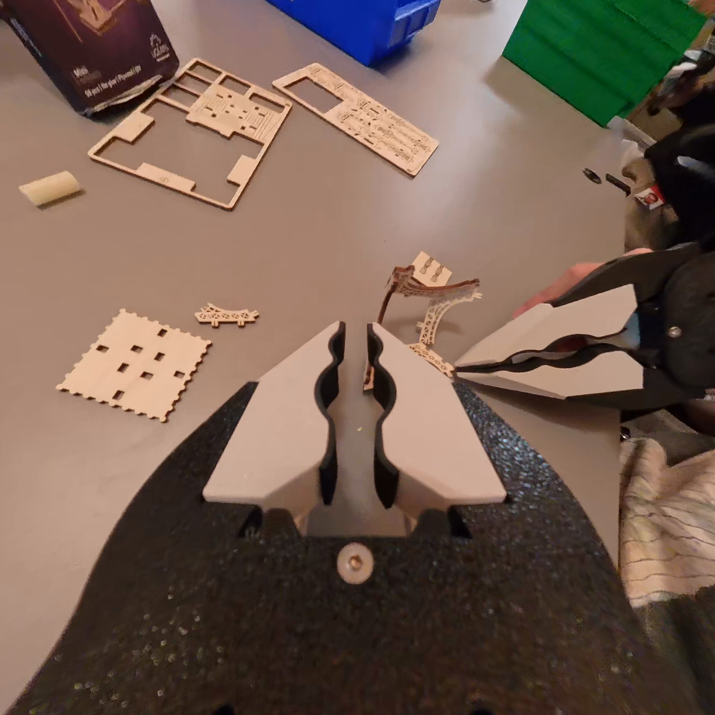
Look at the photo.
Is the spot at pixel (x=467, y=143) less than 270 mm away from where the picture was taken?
No
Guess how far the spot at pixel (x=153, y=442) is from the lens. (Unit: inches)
5.4 in
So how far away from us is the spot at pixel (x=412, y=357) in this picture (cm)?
10.9 cm
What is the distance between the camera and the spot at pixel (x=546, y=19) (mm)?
550 mm
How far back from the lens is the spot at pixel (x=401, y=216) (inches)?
10.5 in
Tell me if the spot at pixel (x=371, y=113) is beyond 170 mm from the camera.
Yes
